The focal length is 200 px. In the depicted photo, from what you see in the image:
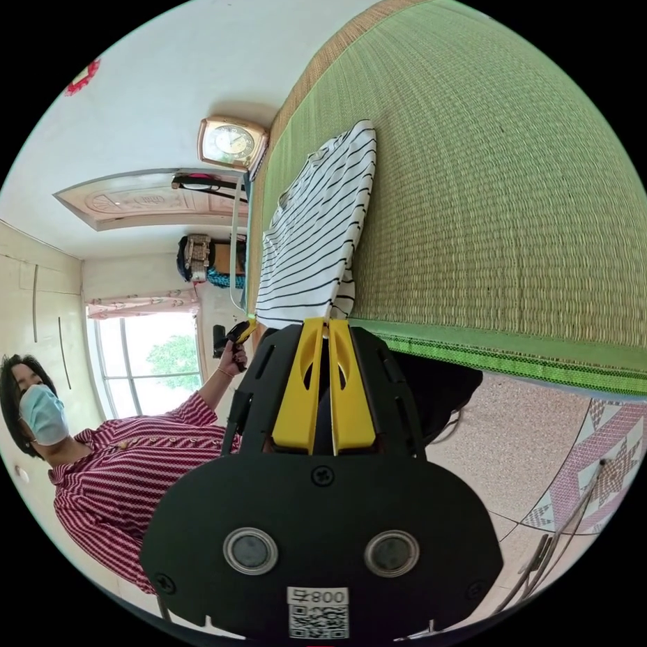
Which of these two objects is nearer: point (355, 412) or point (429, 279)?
point (355, 412)

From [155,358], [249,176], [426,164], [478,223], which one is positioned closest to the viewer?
[478,223]

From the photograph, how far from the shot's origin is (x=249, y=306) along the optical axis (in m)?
0.861

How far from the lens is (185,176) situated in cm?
79.6

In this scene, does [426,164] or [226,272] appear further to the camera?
[226,272]

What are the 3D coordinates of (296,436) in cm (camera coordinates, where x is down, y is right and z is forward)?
(3.8, -0.9, 6.0)

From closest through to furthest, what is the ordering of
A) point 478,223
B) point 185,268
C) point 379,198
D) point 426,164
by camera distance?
point 478,223
point 426,164
point 379,198
point 185,268

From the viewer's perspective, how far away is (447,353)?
0.134m

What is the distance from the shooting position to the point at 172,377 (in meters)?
2.316

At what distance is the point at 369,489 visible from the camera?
4.0 cm

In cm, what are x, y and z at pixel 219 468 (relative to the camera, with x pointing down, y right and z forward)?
(4.2, -3.0, 4.3)

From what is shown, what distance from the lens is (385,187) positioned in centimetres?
17.7

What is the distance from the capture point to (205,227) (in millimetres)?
1574

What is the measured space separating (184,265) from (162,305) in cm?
81.8

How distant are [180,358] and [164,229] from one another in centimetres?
174.9

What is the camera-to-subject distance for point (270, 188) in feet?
1.918

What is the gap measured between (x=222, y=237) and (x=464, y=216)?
2277 mm

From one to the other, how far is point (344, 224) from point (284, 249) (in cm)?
22.9

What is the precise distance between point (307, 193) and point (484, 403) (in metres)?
0.744

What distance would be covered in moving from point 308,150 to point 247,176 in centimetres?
77.3

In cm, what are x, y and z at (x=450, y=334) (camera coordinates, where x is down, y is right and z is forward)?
(0.8, 9.6, 13.1)

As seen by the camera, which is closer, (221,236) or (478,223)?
(478,223)

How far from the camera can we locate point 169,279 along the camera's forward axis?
2.040 metres
